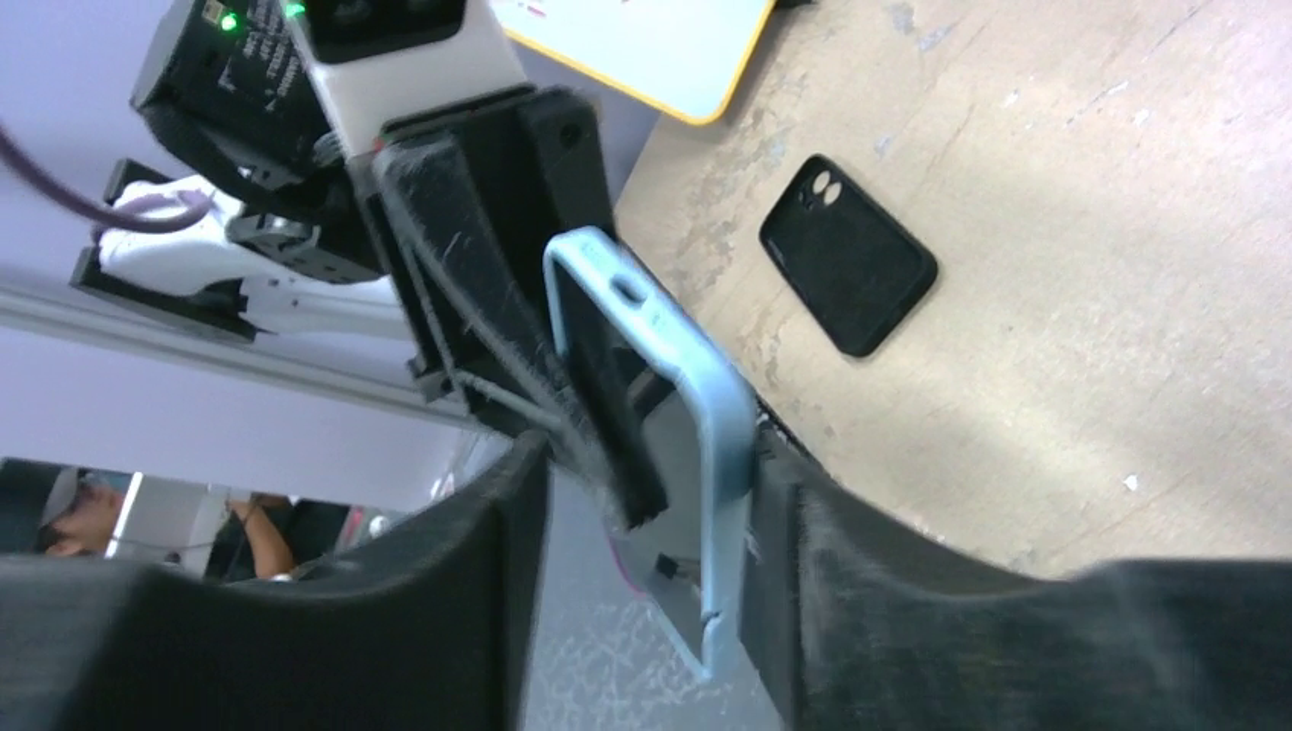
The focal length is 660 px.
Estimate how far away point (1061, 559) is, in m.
0.276
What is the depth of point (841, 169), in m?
0.446
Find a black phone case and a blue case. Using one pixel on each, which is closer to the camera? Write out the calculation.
Black phone case: at (858, 270), depth ≈ 40.5 cm
Blue case: at (648, 319), depth ≈ 13.9 cm
Compare the depths: 13.9 < 40.5
Closer to the camera: blue case
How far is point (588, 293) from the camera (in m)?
0.153
